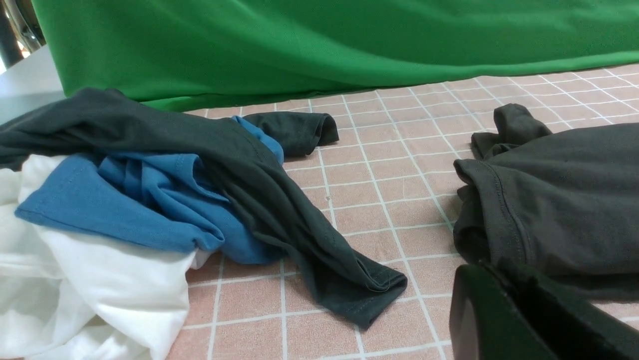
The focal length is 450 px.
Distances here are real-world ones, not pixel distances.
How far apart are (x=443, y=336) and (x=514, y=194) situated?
0.122 m

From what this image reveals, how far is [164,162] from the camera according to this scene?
1.060 feet

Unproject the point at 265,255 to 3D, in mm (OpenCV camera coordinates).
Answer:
(-43, 55, 351)

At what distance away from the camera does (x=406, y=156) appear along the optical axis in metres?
0.485

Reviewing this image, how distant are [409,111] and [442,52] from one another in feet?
0.416

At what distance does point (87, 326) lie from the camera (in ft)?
0.929

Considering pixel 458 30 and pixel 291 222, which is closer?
pixel 291 222

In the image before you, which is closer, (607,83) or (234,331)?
(234,331)

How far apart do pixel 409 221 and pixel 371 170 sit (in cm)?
9.2

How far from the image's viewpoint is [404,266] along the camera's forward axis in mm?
346

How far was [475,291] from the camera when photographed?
10.0 cm

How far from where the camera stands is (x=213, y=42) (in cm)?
59.0

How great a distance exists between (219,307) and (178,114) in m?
0.160

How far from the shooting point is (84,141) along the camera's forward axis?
34.1 cm

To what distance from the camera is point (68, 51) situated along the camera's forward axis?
1.937 ft

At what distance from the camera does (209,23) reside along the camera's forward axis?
1.893 ft

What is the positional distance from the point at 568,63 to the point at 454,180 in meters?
0.370

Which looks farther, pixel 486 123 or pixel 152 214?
pixel 486 123

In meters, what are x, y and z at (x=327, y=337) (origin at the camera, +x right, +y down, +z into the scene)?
(0.004, 0.099, 0.296)

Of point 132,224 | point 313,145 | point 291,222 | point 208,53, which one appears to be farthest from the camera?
point 208,53

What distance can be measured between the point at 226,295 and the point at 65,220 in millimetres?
119

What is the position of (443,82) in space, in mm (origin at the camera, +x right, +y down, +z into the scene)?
(176, -148, 650)

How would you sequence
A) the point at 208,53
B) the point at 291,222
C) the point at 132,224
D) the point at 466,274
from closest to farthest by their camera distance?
the point at 466,274 < the point at 132,224 < the point at 291,222 < the point at 208,53
